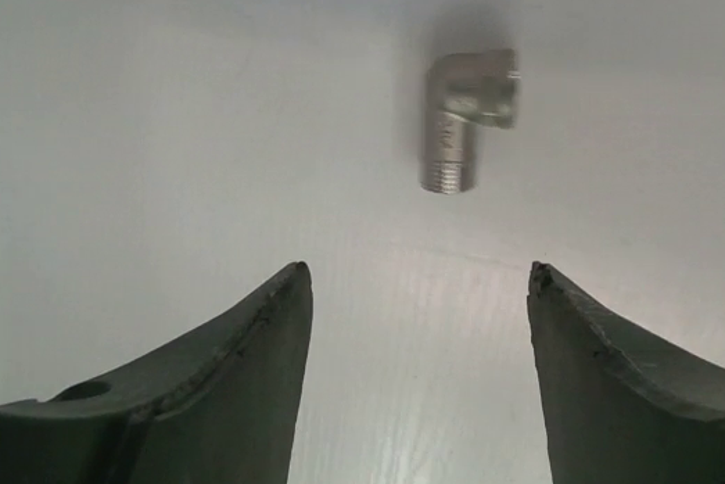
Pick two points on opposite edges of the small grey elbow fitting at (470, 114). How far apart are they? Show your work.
True span ≈ 4.9 cm
Endpoints: (467, 189), (474, 53)
Span in pixels = √((474 − 467)² + (189 − 53)²) = 136 px
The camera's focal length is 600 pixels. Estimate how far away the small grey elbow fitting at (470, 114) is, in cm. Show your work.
Distance from the camera = focal length × true span ÷ span in pixels = 600 × 4.9 ÷ 136 = 21.6 cm
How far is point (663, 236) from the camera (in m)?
0.22
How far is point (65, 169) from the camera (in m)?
0.23
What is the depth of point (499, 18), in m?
0.20
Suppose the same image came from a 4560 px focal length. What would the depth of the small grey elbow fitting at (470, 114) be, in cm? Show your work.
Distance from the camera = focal length × true span ÷ span in pixels = 4560 × 4.9 ÷ 136 = 164.3 cm
